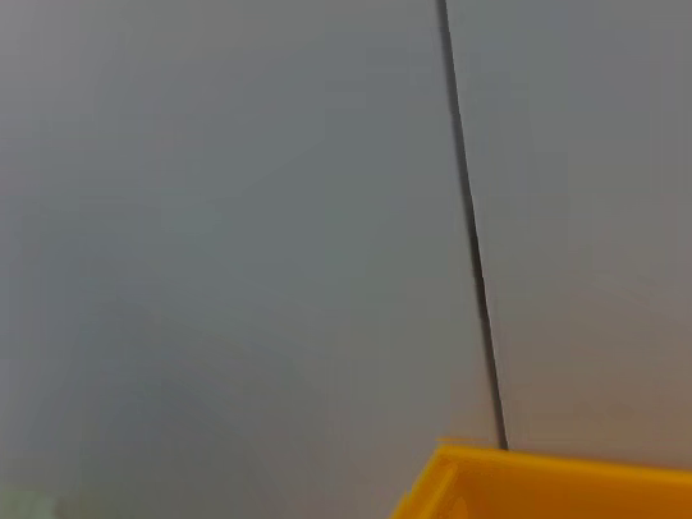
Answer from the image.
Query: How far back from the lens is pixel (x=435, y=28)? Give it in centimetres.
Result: 30.1 cm, roughly.
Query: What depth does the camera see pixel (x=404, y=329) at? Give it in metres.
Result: About 0.360 m.
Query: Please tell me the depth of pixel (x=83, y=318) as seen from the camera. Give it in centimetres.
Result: About 43.8 cm from the camera.
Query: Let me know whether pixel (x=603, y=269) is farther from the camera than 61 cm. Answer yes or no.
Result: no
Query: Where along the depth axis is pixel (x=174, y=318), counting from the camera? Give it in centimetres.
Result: It's roughly 41.4 cm from the lens.
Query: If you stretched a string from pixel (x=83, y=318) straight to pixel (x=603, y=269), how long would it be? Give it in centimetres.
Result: About 28.1 cm apart.
